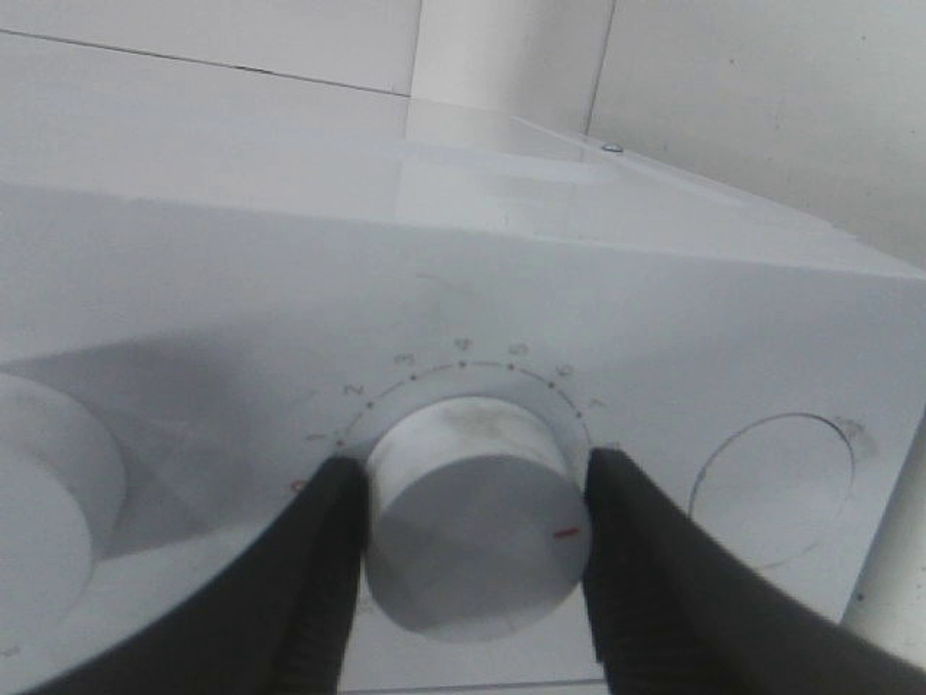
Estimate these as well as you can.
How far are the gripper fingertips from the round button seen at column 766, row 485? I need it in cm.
Looks like 5.8 cm.
